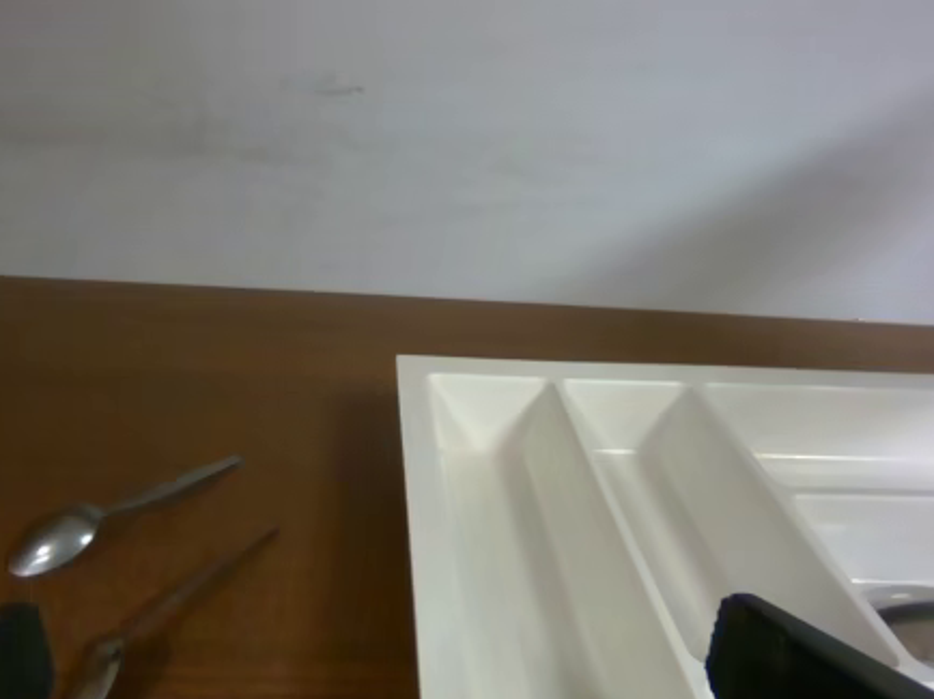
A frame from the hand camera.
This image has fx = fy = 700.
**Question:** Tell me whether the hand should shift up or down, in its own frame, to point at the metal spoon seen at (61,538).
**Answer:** down

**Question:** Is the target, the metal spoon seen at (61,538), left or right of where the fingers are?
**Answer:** left

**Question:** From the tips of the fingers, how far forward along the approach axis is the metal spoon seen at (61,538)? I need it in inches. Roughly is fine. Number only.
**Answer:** 7

